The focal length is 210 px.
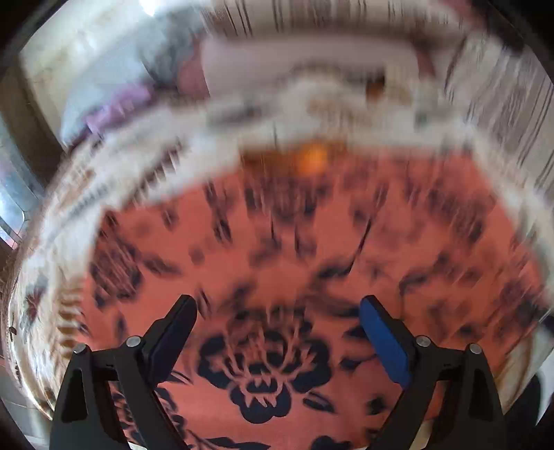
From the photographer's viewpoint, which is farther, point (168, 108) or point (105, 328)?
point (168, 108)

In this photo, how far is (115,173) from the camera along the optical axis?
288 mm

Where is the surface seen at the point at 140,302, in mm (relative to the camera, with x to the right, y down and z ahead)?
(-103, 50, 132)

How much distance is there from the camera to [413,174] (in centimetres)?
18.2

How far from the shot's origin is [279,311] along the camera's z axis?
4.78 inches

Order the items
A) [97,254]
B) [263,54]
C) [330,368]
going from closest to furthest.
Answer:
[330,368] < [97,254] < [263,54]

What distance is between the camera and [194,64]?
39.4cm

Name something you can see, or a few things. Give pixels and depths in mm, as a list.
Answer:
- mauve bolster (305,58): 384 mm

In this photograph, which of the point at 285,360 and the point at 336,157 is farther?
the point at 336,157

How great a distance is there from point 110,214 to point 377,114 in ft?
1.418

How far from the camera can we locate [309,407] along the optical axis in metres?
0.086

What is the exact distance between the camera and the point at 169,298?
132 millimetres

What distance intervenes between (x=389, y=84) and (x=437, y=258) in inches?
19.36

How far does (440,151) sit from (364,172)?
0.568 feet

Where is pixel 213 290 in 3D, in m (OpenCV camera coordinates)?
(-0.042, 0.035, 0.133)

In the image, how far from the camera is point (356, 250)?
0.139m

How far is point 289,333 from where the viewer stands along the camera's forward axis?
4.46 inches

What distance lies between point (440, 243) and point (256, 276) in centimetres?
14.9
